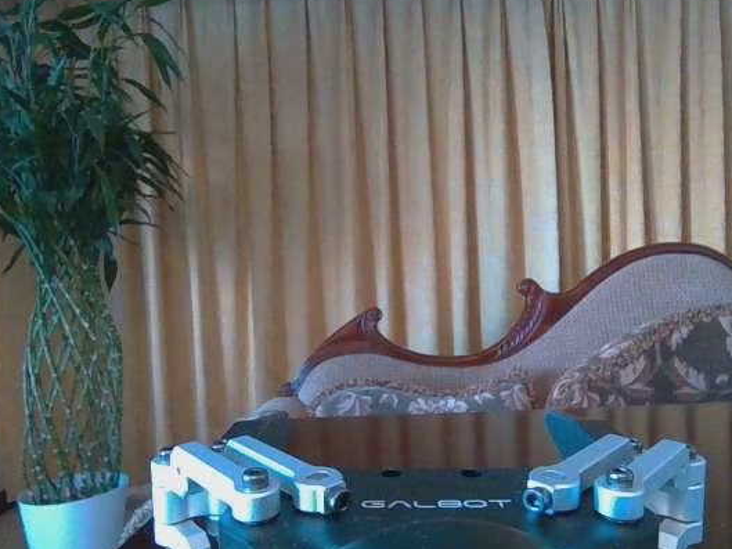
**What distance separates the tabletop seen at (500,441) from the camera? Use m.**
0.62

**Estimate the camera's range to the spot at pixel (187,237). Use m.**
2.52

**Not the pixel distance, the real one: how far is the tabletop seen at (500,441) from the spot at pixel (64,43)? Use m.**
2.02

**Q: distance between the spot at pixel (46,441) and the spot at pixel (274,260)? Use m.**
1.12

